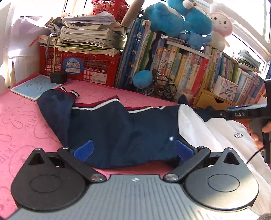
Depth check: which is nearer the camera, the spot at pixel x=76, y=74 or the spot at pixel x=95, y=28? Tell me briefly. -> It looks like the spot at pixel x=95, y=28 is nearer.
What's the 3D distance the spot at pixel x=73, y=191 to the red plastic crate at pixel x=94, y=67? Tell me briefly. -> I get 452mm.
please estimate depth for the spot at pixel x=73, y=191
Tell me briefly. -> It's 44mm away.
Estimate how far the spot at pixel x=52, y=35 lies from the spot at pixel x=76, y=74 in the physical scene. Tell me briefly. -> ~203mm
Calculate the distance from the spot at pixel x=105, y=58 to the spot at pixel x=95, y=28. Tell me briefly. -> About 119mm apart.
